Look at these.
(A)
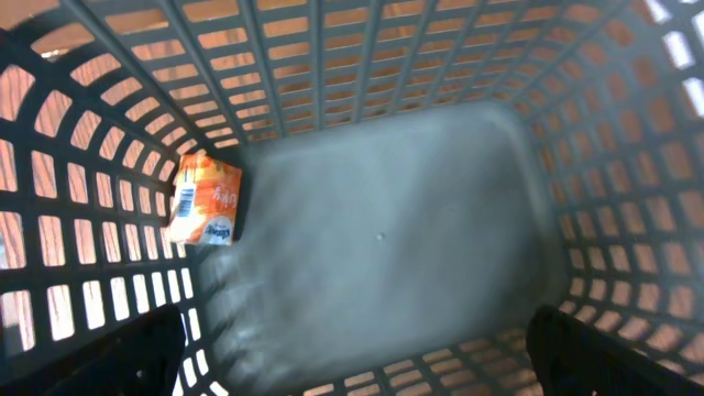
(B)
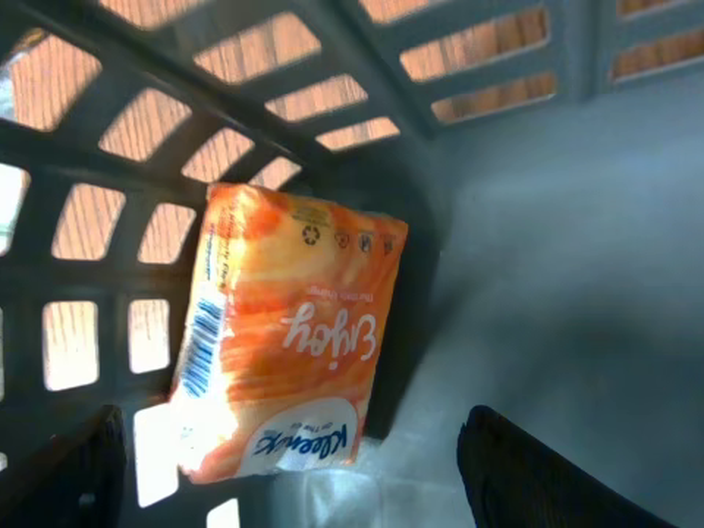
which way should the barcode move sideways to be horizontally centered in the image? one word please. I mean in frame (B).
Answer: right
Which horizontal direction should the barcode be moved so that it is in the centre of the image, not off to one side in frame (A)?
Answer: right
